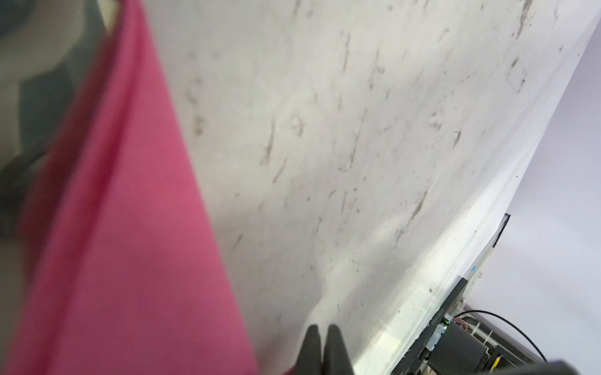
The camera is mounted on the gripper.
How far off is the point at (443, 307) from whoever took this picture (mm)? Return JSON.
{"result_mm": 369}
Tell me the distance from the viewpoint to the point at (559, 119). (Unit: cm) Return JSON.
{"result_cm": 41}
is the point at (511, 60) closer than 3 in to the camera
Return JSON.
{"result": false}
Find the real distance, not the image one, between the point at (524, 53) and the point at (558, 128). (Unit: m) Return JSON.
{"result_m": 0.40}
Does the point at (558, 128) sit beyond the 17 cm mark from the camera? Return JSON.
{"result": true}
